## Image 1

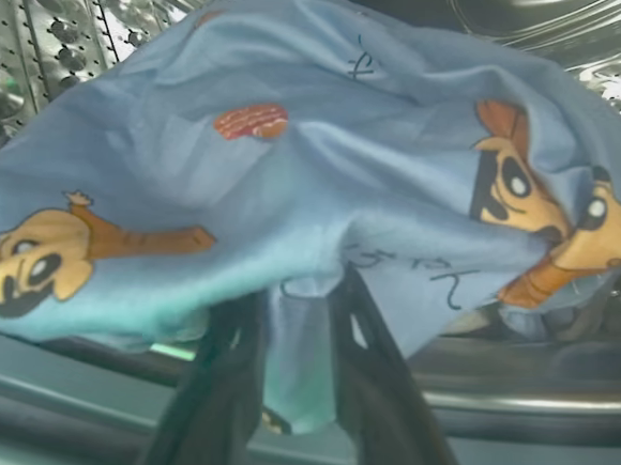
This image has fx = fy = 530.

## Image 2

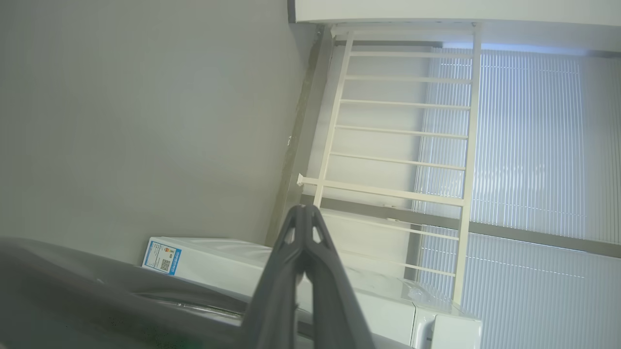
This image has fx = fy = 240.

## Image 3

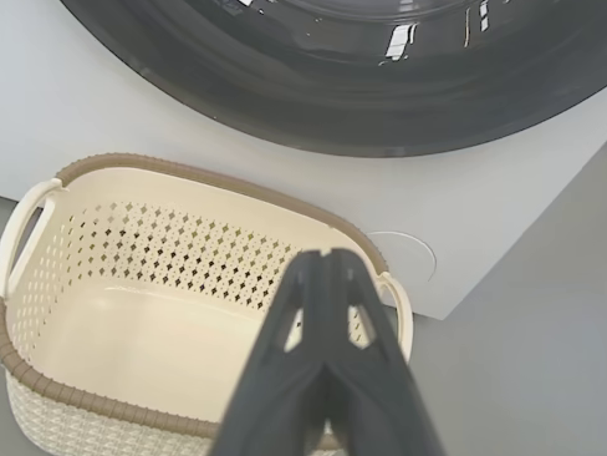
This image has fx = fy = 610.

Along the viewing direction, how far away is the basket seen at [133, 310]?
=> Around 56.7 centimetres
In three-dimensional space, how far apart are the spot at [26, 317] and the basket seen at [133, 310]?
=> Around 11.9 centimetres
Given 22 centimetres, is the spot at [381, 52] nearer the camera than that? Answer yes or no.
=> No
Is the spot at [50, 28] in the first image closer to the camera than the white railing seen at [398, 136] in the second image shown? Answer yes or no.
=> Yes
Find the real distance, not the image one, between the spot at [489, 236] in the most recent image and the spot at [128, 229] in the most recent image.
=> Around 32.6 centimetres
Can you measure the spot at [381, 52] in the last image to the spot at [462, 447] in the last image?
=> Around 38.7 centimetres
